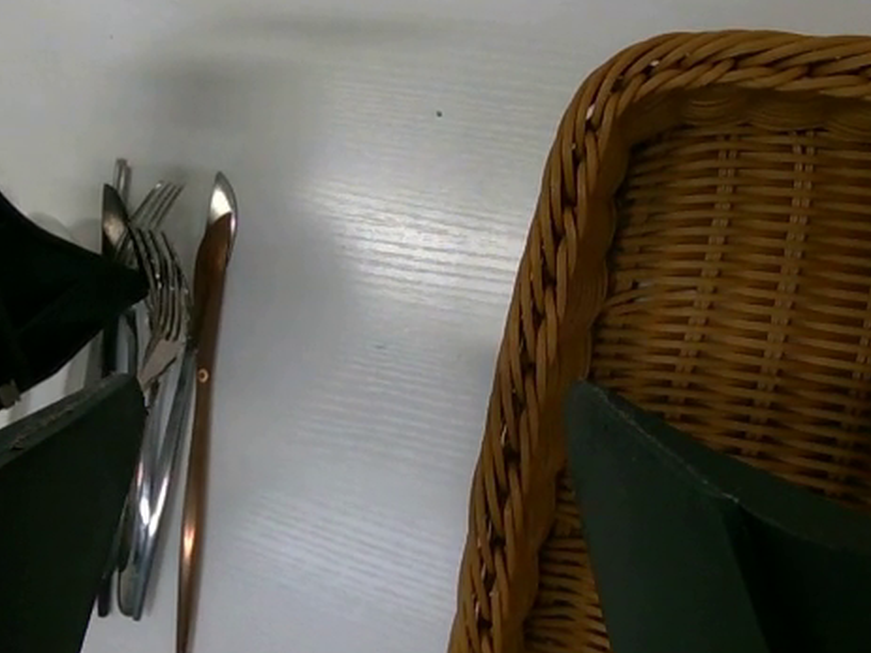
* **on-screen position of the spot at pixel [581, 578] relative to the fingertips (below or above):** Below.
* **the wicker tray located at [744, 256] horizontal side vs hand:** Right.
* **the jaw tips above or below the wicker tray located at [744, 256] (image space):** Below.
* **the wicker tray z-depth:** 257 mm.
